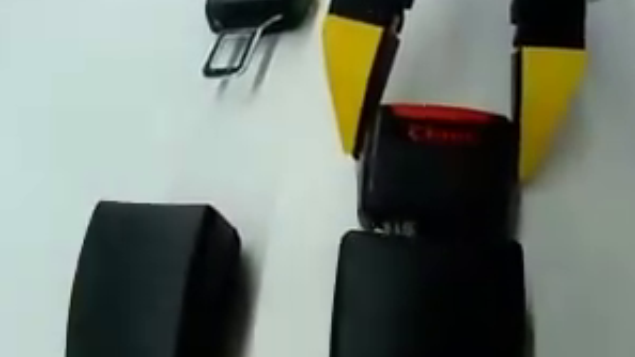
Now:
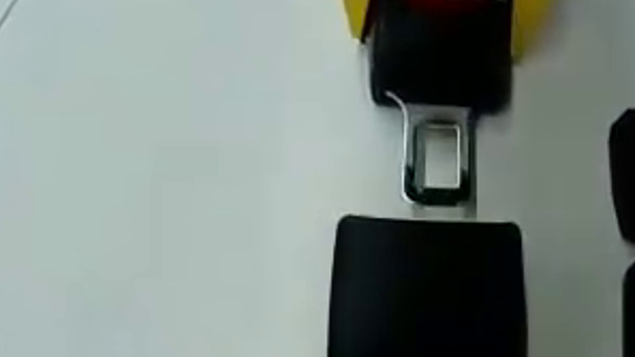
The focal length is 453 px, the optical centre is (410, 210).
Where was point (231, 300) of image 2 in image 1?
[57, 266]
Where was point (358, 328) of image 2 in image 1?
moved
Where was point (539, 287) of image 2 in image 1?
[283, 265]
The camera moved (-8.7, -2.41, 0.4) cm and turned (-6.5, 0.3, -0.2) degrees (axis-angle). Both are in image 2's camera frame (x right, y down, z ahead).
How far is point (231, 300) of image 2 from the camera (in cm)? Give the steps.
In image 1: (57, 266)
Lens distortion: too large to triangulate
Depth by eye ≈ 14.1 cm
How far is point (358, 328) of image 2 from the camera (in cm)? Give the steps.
In image 1: it moved, so can't triangulate
Depth by eye ≈ 11.0 cm
